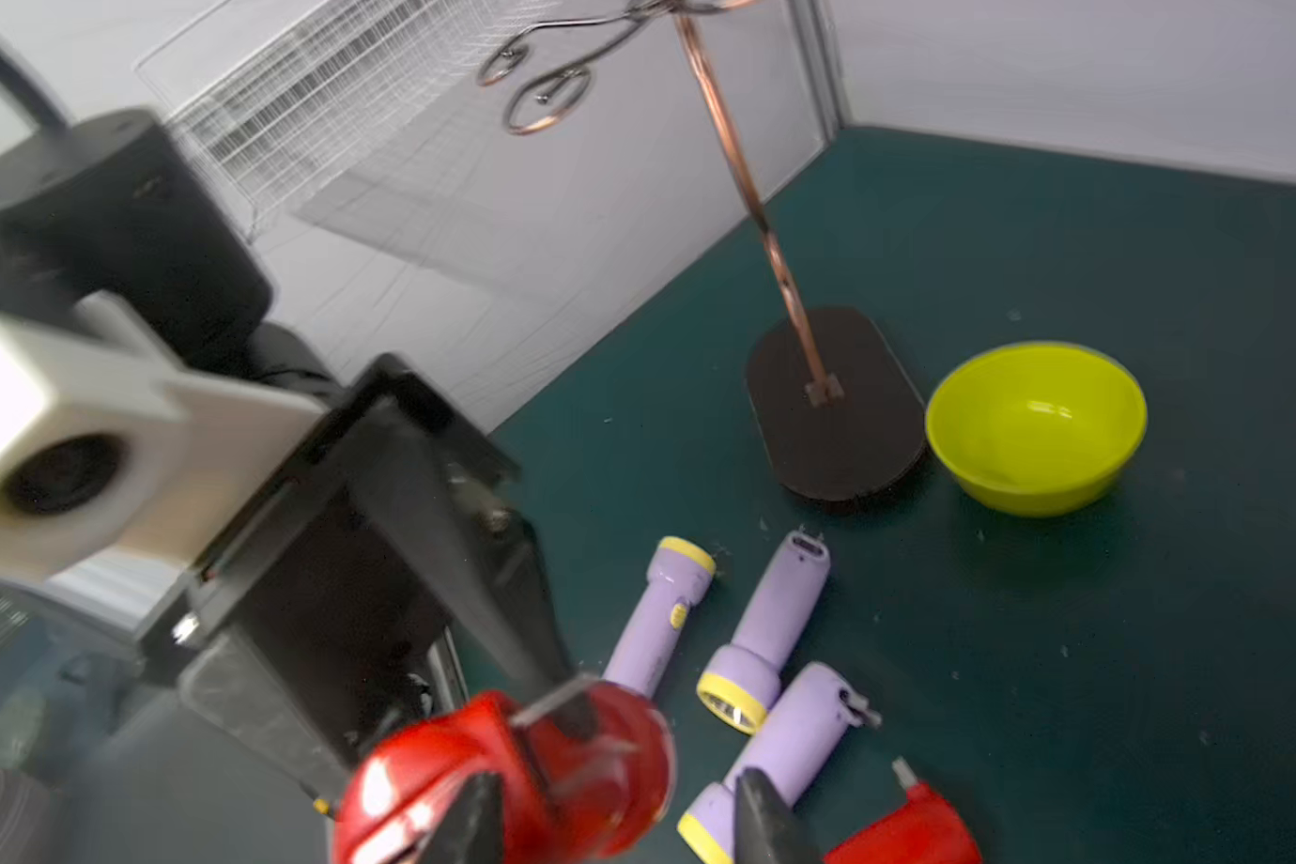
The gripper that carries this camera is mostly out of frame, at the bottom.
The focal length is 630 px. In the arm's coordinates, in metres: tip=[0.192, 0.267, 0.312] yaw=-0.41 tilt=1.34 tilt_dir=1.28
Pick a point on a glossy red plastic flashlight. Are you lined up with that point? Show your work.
Glossy red plastic flashlight: at (586, 792)
Going straight down, the gripper lands: below the picture
Error right in the picture ≈ -0.013 m
Error up in the picture ≈ 0.010 m
Picture right, in the arm's axes = (cos(yaw), sin(yaw)) = (cos(-0.41), sin(-0.41)) = (0.917, -0.399)
Picture up, in the arm's axes = (-sin(yaw), cos(yaw)) = (0.399, 0.917)
Move = error right × picture right + error up × picture up = -0.013 × (0.917, -0.399) + 0.010 × (0.399, 0.917) = (-0.008, 0.014) m
New position = tip + move = (0.192, 0.267) + (-0.008, 0.014) = (0.184, 0.281) m
Length of the move = √((-0.008)² + 0.014²) = 0.016 m
Lined up (within 0.02 m)? 0.016 < 0.02, so yes
